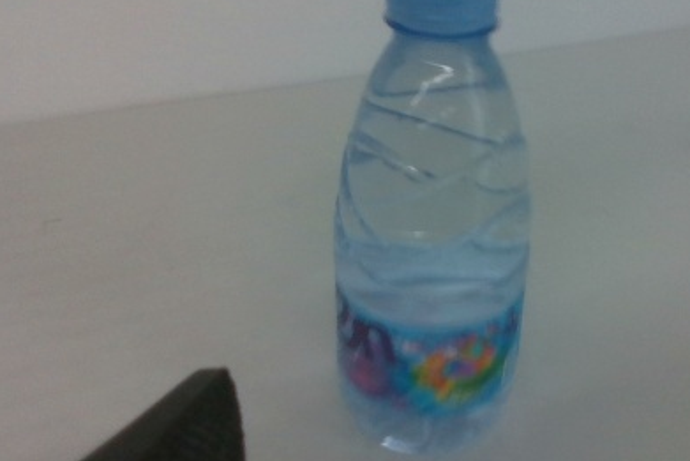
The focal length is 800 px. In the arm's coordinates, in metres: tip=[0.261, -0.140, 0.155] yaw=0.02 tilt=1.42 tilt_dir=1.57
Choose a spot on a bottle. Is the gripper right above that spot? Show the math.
Bottle: at (433, 196)
Where the gripper would land: below the picture
Offset right in the picture ≈ -0.010 m
Offset up in the picture ≈ 0.120 m
Picture right, in the arm's axes = (cos(yaw), sin(yaw)) = (cos(0.02), sin(0.02)) = (1.000, 0.020)
Picture up, in the arm's axes = (-sin(yaw), cos(yaw)) = (-0.020, 1.000)
Move = offset right × picture right + offset up × picture up = -0.010 × (1.000, 0.020) + 0.120 × (-0.020, 1.000) = (-0.012, 0.120) m
Goal = tip + move = (0.261, -0.140) + (-0.012, 0.120) = (0.249, -0.020) m
Length of the move = √((-0.012)² + 0.120²) = 0.121 m
Lined up (within 0.02 m)? 0.121 ≥ 0.02, so no
